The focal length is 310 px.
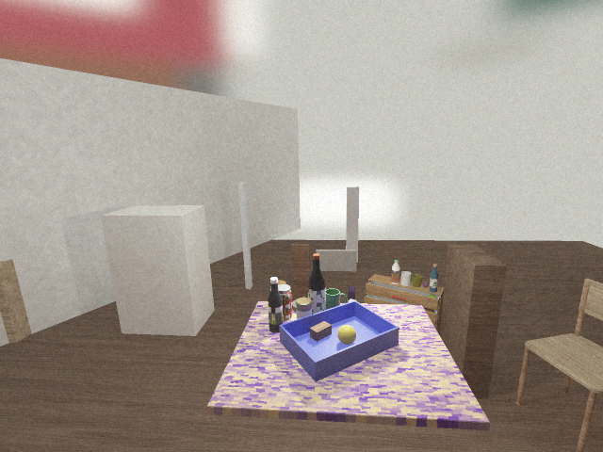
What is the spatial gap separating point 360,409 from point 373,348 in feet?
0.843

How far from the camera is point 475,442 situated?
181.5cm

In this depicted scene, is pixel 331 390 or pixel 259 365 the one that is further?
pixel 259 365

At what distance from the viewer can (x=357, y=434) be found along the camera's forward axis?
188.2 centimetres

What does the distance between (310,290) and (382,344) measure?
362 mm

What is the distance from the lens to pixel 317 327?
1.254 metres

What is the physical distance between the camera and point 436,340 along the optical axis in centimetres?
122.2

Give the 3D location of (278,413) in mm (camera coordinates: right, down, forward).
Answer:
(-68, 552, 913)

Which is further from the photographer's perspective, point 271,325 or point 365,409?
point 271,325

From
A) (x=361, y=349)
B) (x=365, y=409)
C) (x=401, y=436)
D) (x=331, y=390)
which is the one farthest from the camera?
(x=401, y=436)

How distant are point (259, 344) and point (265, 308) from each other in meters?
0.287

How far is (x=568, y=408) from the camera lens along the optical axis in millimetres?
2033

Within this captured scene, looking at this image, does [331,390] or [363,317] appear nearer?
[331,390]

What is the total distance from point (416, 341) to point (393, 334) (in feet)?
0.402

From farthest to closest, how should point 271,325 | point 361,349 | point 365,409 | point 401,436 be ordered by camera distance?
point 401,436 > point 271,325 > point 361,349 > point 365,409

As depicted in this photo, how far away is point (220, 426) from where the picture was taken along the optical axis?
1.963 m

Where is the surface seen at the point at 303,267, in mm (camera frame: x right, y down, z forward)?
(22, 396, 2936)

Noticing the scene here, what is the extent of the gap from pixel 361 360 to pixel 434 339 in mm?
336

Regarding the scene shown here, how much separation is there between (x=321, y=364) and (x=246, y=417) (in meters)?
1.347

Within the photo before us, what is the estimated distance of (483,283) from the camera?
192.7 cm

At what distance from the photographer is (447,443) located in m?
1.814

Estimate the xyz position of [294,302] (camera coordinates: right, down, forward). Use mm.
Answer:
(-34, 371, 1503)

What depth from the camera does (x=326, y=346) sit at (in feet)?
3.933
